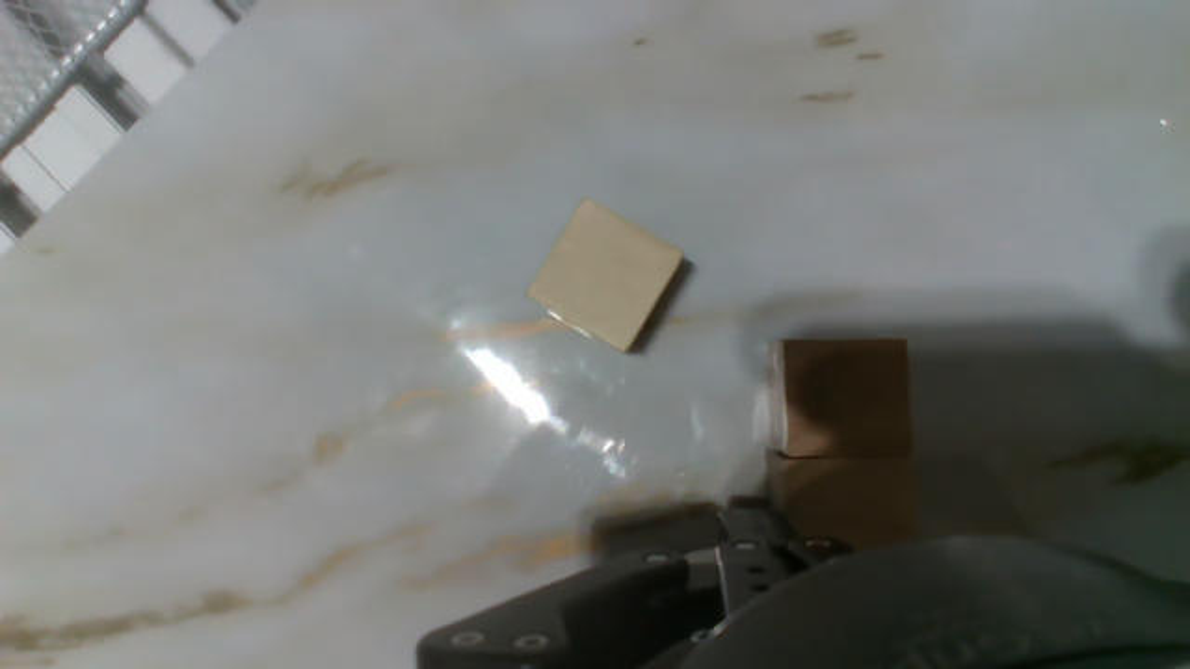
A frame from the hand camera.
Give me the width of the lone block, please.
2.9 cm
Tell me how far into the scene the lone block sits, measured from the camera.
21.0 cm
